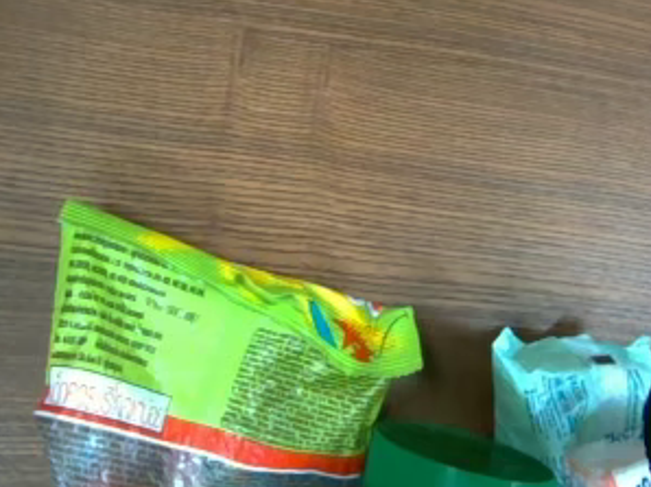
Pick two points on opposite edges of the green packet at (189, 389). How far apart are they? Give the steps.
Real size ≈ 11.7 cm
Opposite edges: (47, 372), (379, 412)
Size in pixels = √((379 − 47)² + (412 − 372)²) = 334 px
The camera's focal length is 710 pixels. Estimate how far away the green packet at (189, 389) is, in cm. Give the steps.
Distance from the camera = focal length × real size ÷ size in pixels = 710 × 11.7 ÷ 334 = 24.9 cm
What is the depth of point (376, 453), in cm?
24.6
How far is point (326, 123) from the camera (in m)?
0.291
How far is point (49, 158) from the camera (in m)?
0.265
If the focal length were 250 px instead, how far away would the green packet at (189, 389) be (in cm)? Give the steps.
Distance from the camera = focal length × real size ÷ size in pixels = 250 × 11.7 ÷ 334 = 8.8 cm
